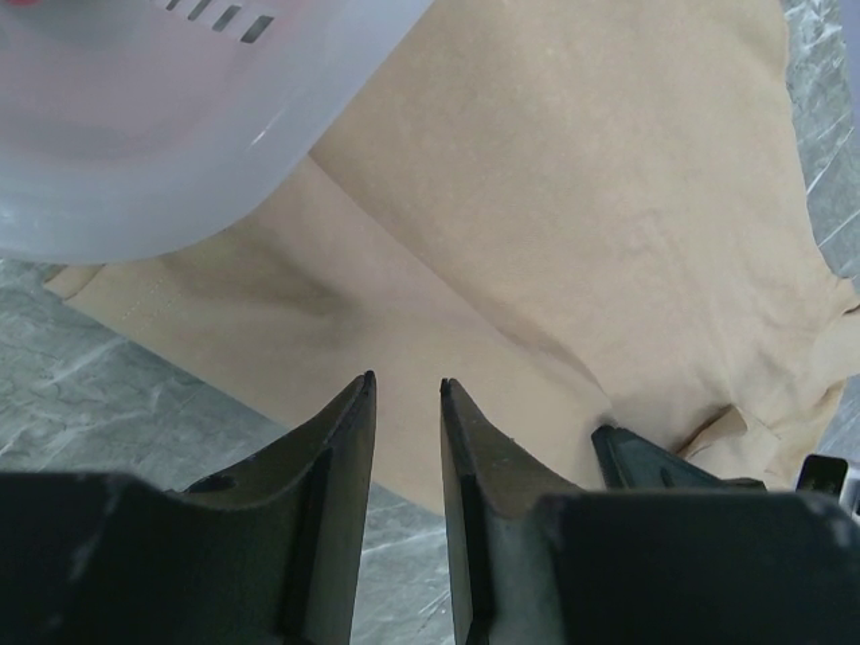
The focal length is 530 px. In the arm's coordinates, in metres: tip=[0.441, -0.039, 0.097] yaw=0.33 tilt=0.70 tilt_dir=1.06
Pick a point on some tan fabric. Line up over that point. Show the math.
Tan fabric: pixel (574, 235)
Where the gripper would land: (306, 294)
Error right in the picture ~ 0.144 m
Error up in the picture ~ 0.006 m
Picture right, in the arm's axes = (cos(yaw), sin(yaw)) = (cos(0.33), sin(0.33)) = (0.946, 0.324)
Picture up, in the arm's axes = (-sin(yaw), cos(yaw)) = (-0.324, 0.946)
Move = error right * picture right + error up * picture up = 0.144 * (0.946, 0.324) + 0.006 * (-0.324, 0.946) = (0.134, 0.052) m
Goal = tip + move = (0.441, -0.039) + (0.134, 0.052) = (0.575, 0.013) m
Distance to move = sqrt(0.134**2 + 0.052**2) = 0.144 m
Lined up to begin with (within 0.02 m)? 0.144 >= 0.02, so no
